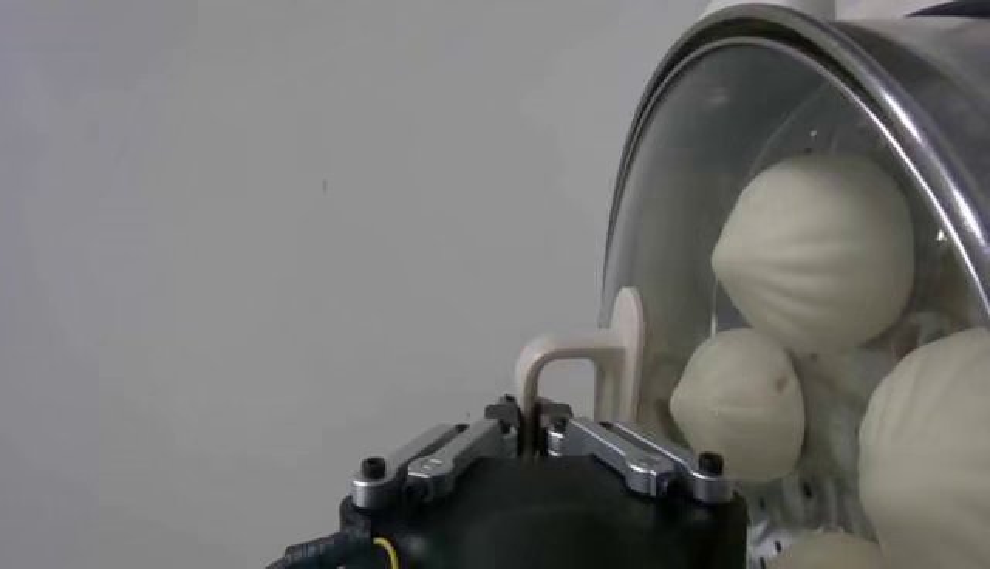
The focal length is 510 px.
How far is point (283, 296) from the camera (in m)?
0.495
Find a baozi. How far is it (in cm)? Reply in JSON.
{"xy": [812, 257], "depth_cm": 17.6}
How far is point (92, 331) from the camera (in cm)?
50.1
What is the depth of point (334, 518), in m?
0.501
